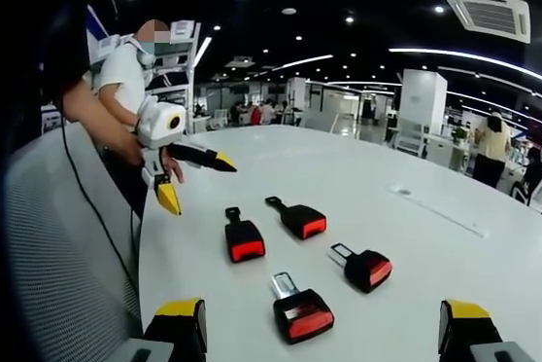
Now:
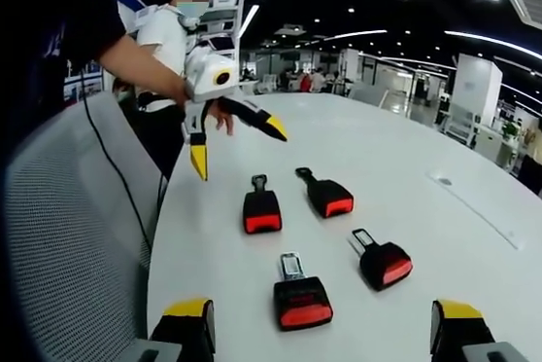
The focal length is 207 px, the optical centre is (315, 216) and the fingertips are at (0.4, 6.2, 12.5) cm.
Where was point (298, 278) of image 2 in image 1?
[294, 293]
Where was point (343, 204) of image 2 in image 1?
[317, 225]
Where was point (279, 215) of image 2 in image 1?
[261, 241]
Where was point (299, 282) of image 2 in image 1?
[296, 296]
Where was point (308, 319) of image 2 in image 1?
[313, 327]
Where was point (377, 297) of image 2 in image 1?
[367, 298]
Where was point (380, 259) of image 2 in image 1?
[362, 266]
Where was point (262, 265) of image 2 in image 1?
[255, 288]
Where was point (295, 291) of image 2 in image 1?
[295, 304]
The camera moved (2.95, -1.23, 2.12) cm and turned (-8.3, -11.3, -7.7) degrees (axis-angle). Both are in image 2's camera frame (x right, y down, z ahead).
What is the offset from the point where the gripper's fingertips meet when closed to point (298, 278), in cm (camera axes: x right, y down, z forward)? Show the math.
In image 1: (294, 293)
Lens distortion: small
With the camera's turn undone = (294, 293) rotated by (8.3, 11.3, 7.7) degrees = (327, 260)
Shift in x = 327 − 298 = 29 px
Pixels from centre = 327 − 315 = 12 px
Depth = (focal length × move right − pixels from centre × move ahead) / shift = (207 × 2.95 − 12 × 2.12) / 29 = (610.65 − 25.44) / 29 = 585.21 / 29 = 20.2 cm
Right of the camera ≈ -1.7 cm
Down from the camera ≈ 6.3 cm
Offset = (right, down, depth) − fingertips = (-1.7, 6.3, 20.2) − (0.4, 6.2, 12.5) = (-2.1, 0.1, 7.7) cm
Would closing now pinch that exact spot? no
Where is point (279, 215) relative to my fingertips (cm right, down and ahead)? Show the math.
In image 1: (261, 241)
Lens distortion: small
With the camera's turn undone = (261, 241) rotated by (8.3, 11.3, 7.7) degrees = (302, 206)
Shift in x = 302 − 279 = 23 px
Pixels from centre = 302 − 315 = -13 px
Depth = (focal length × move right − pixels from centre × move ahead) / shift = (207 × 2.95 − (-13) × 2.12) / 23 = (610.65 − (-27.56)) / 23 = 638.21 / 23 = 27.7 cm
Right of the camera = (x − centre x) × depth / focal length = (279 − 315) × 27.7 / 207 = -4.8 cm
Down from the camera = (y − centre y) × depth / focal length = (215 − 216) × 27.7 / 207 = -0.1 cm
Offset = (right, down, depth) − fingertips = (-4.8, -0.1, 27.7) − (0.4, 6.2, 12.5) = (-5.2, -6.3, 15.2) cm
Would closing now pinch that exact spot? no
